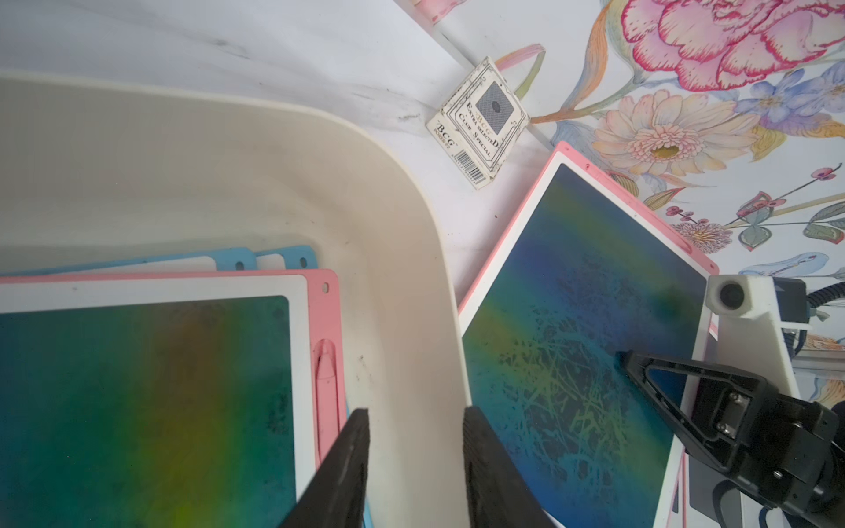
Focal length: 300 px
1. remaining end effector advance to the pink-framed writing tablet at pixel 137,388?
Looks like 1.2 centimeters.
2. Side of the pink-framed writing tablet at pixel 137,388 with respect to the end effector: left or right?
Going by the photo, left.
